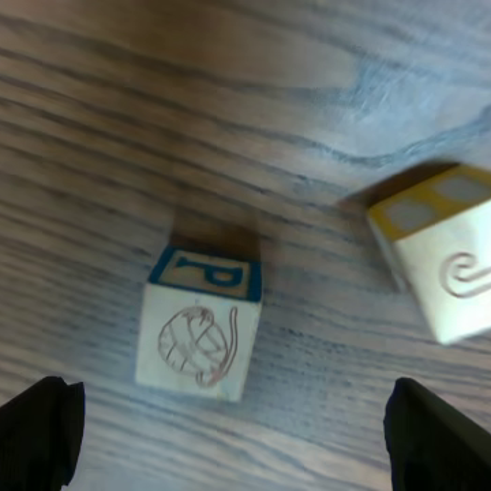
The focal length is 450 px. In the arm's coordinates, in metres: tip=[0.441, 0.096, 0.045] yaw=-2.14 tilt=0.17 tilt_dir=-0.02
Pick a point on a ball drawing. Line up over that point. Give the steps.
Ball drawing: pixel (201, 328)
Where the gripper would land: (222, 356)
Gap right in the picture ≈ -0.005 m
Gap up in the picture ≈ 0.008 m
Picture right, in the arm's axes = (cos(yaw), sin(yaw)) = (cos(-2.14), sin(-2.14)) = (-0.539, -0.842)
Picture up, in the arm's axes = (-sin(yaw), cos(yaw)) = (0.842, -0.539)
Move = gap right · picture right + gap up · picture up = -0.005 · (-0.539, -0.842) + 0.008 · (0.842, -0.539) = (0.009, 0.000) m
Goal = tip + move = (0.441, 0.096) + (0.009, 0.000) = (0.450, 0.096) m
Distance to move = √(0.009² + 0.000²) = 0.009 m
Lined up before the move (within 0.02 m)? 0.009 < 0.02, so yes
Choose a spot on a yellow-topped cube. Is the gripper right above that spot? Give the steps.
Yellow-topped cube: pixel (465, 259)
Where the gripper would land: (222, 356)
Gap right in the picture ≈ 0.055 m
Gap up in the picture ≈ 0.028 m
Picture right, in the arm's axes = (cos(yaw), sin(yaw)) = (cos(-2.14), sin(-2.14)) = (-0.539, -0.842)
Picture up, in the arm's axes = (-sin(yaw), cos(yaw)) = (0.842, -0.539)
Move = gap right · picture right + gap up · picture up = 0.055 · (-0.539, -0.842) + 0.028 · (0.842, -0.539) = (-0.006, -0.061) m
Goal = tip + move = (0.441, 0.096) + (-0.006, -0.061) = (0.435, 0.035) m
Distance to move = √((-0.006)² + (-0.061)²) = 0.061 m
Lined up (within 0.02 m)? 0.061 ≥ 0.02, so no
